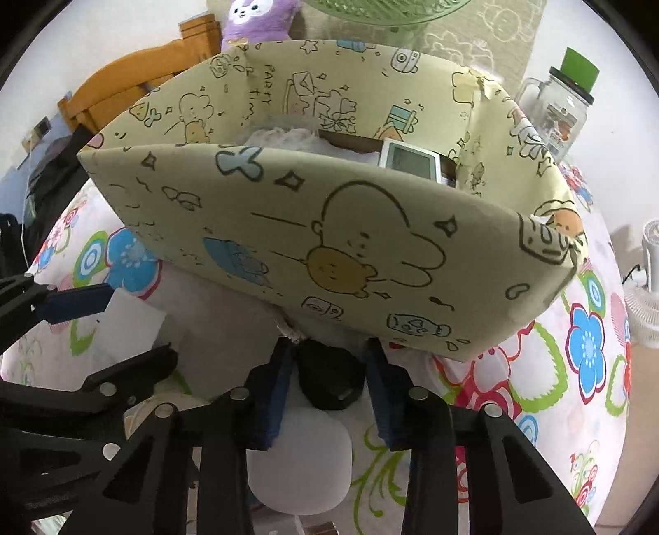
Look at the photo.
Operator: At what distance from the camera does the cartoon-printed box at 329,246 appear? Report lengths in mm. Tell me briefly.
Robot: Maybe 60 millimeters.
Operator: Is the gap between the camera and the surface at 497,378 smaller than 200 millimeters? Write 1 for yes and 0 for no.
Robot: 1
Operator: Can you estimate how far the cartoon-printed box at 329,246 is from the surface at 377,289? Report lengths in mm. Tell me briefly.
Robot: About 20 millimeters, straight-line.
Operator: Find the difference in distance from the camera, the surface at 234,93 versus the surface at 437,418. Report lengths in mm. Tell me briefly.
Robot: by 80 millimeters
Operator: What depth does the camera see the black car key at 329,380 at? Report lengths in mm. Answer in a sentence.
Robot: Its depth is about 110 millimeters.
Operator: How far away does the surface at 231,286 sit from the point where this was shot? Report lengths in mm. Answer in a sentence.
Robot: The surface at 231,286 sits about 125 millimeters away.
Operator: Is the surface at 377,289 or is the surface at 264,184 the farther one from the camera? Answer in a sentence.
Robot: The surface at 377,289 is farther.
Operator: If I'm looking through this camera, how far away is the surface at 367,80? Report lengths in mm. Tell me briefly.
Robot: Maybe 131 millimeters.
